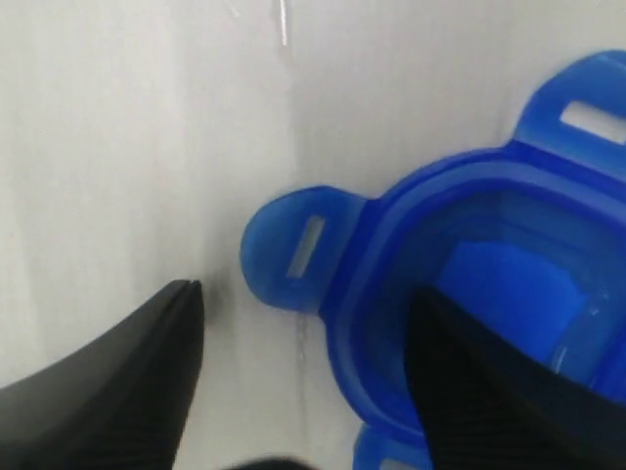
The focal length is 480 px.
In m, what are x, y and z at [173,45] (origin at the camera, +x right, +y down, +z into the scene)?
(-0.032, -0.039, 0.112)

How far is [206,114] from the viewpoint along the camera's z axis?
115 mm

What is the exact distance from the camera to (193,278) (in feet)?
0.419

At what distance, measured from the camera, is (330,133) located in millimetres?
115

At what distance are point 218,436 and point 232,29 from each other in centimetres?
11.0

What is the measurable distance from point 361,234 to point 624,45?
0.233 ft

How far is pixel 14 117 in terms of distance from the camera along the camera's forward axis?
0.119 m

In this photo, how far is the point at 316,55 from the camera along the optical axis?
0.111m

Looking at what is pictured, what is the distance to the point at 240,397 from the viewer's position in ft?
0.447

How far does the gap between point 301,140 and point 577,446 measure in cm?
8.1

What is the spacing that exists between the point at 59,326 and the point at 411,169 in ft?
0.344

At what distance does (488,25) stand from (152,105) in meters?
0.079

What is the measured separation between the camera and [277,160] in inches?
4.62

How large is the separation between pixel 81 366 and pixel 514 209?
9.7 cm

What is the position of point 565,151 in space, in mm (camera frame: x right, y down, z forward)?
(58, -14, 111)

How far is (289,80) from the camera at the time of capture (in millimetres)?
113

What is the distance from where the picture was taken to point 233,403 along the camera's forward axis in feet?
0.450

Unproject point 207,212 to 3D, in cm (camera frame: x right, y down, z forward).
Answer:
(-2.6, 0.0, 12.2)
